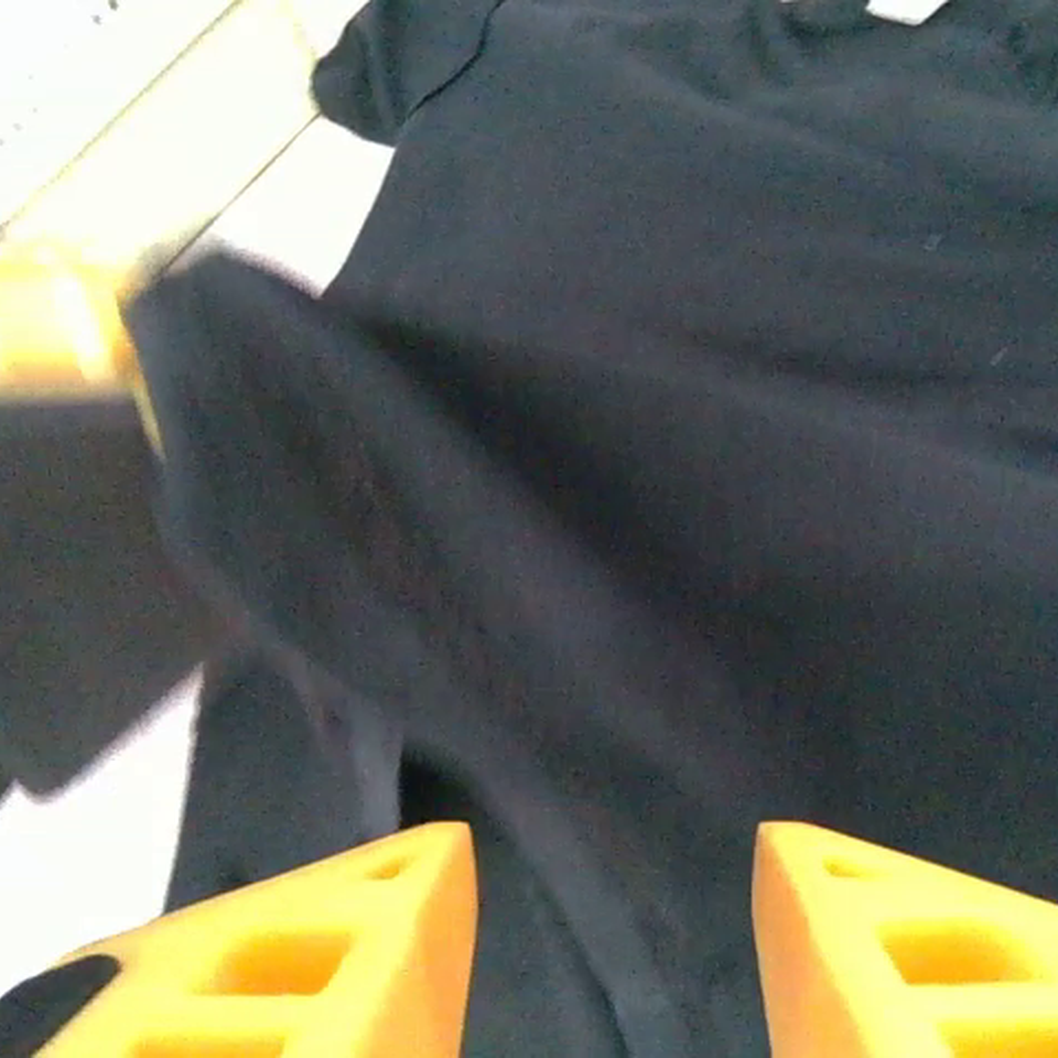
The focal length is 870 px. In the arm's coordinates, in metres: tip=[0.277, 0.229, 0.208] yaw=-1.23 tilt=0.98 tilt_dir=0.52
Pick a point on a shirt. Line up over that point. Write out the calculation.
Shirt: pixel (832, 331)
Going straight down, the gripper lands at: (777, 964)
Offset right in the picture ≈ 0.046 m
Offset up in the picture ≈ 0.236 m
Picture right, in the arm's axes = (cos(yaw), sin(yaw)) = (cos(-1.23), sin(-1.23)) = (0.334, -0.942)
Picture up, in the arm's axes = (-sin(yaw), cos(yaw)) = (0.942, 0.334)
Move = offset right × picture right + offset up × picture up = 0.046 × (0.334, -0.942) + 0.236 × (0.942, 0.334) = (0.238, 0.035) m
New position = tip + move = (0.277, 0.229) + (0.238, 0.035) = (0.515, 0.264) m
Distance to move = √(0.238² + 0.035²) = 0.241 m
Already lined up (within 0.02 m)? 0.241 ≥ 0.02, so no
